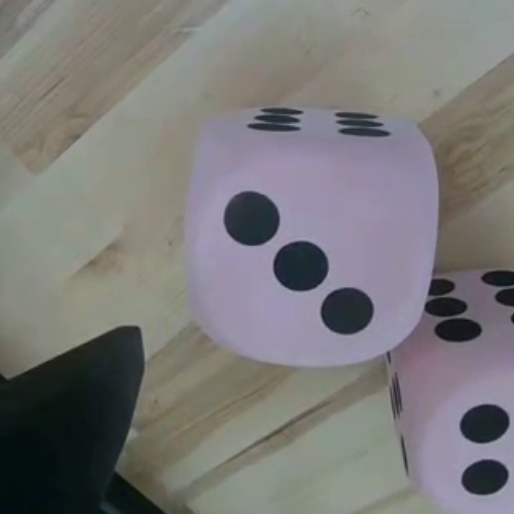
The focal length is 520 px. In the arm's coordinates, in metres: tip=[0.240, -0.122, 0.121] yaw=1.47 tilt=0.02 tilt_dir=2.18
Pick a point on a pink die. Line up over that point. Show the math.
Pink die: at (310, 219)
Going straight down, the gripper lands at: (324, 260)
Error right in the picture ≈ -0.004 m
Error up in the picture ≈ 0.014 m
Picture right, in the arm's axes = (cos(yaw), sin(yaw)) = (cos(1.47), sin(1.47)) = (0.101, 0.995)
Picture up, in the arm's axes = (-sin(yaw), cos(yaw)) = (-0.995, 0.101)
Move = error right * picture right + error up * picture up = -0.004 * (0.101, 0.995) + 0.014 * (-0.995, 0.101) = (-0.014, -0.003) m
Target = tip + move = (0.240, -0.122) + (-0.014, -0.003) = (0.226, -0.125) m
Length of the move = sqrt((-0.014)^2 + (-0.003)^2) = 0.014 m
Lined up before the move (within 0.02 m)? 0.014 < 0.02, so yes
